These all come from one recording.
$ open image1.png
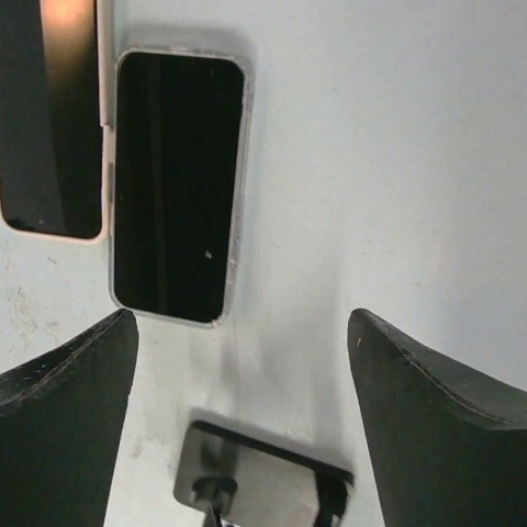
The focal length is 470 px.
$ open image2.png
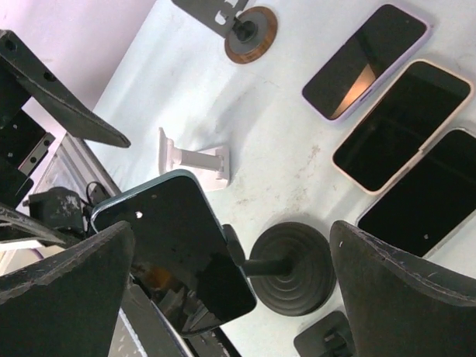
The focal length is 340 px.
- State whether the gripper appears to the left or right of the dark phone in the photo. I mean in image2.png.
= left
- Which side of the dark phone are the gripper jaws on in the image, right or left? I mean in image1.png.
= right
